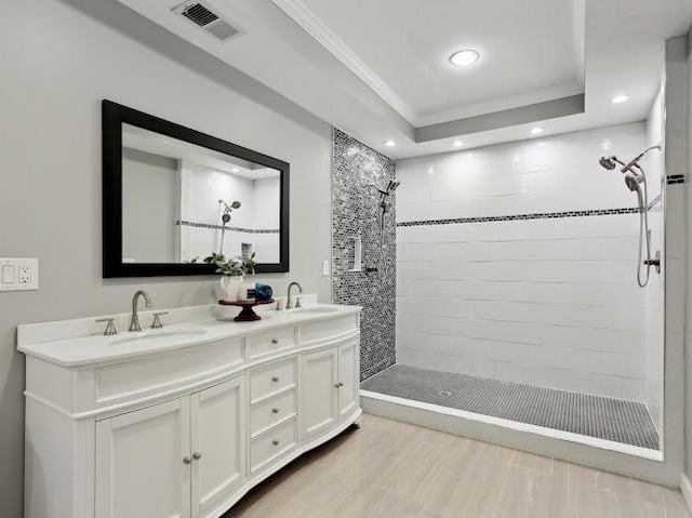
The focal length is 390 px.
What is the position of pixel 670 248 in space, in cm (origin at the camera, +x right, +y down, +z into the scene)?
(169, -6, 201)

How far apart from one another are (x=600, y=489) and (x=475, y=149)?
110 inches

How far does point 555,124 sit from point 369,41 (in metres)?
1.71

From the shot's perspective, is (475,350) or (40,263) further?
(475,350)

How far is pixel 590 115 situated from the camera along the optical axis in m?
2.89

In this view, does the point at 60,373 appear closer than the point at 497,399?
Yes

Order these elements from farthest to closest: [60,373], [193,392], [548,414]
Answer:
1. [548,414]
2. [193,392]
3. [60,373]

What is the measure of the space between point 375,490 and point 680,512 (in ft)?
4.73

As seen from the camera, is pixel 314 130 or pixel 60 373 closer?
pixel 60 373

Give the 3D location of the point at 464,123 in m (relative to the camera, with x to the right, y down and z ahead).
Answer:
(1.03, -1.18, 3.36)

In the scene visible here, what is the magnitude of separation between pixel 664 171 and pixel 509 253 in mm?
1552

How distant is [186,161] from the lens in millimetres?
2059

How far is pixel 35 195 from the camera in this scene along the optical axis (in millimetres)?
1478

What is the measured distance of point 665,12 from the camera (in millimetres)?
1731

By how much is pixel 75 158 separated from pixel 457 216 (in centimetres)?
309

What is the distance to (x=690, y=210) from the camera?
1917 millimetres

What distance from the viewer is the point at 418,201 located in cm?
397

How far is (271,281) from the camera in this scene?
261 centimetres

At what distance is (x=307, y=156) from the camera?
2.91 meters

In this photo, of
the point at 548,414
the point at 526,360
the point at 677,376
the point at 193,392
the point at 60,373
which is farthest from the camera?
the point at 526,360

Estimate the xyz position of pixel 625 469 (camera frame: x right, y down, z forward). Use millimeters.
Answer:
(1543, 1164, 2131)

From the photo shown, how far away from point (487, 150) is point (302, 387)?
9.03ft

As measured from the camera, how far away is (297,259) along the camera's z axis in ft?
9.21
